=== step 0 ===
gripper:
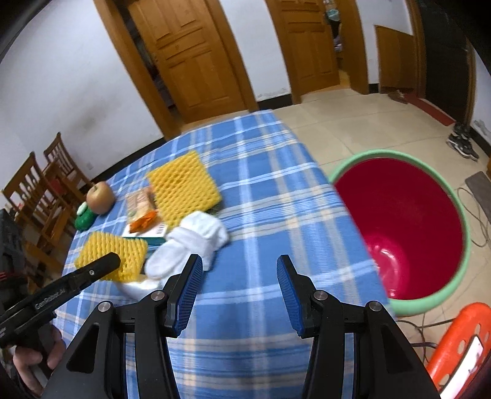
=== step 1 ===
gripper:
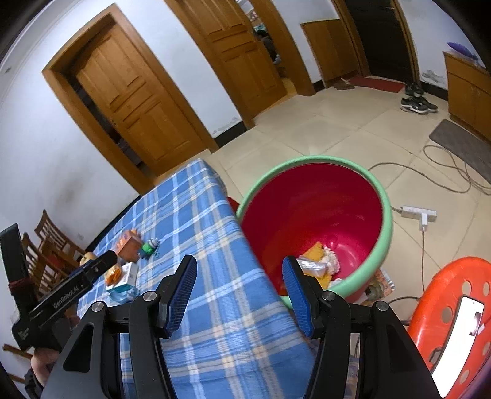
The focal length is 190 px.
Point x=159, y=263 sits 29.7 cm from the camera.
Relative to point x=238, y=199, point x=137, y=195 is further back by 63.2 cm.
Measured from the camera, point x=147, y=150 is 198.2 cm away.
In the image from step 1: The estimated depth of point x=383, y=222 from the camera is 16.7 cm.
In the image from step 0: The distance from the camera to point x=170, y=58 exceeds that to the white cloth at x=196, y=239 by 122.8 cm.
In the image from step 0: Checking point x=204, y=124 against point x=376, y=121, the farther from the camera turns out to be point x=204, y=124.
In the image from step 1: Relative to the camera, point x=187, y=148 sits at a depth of 201.9 cm.
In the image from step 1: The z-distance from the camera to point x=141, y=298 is 7.1 cm.
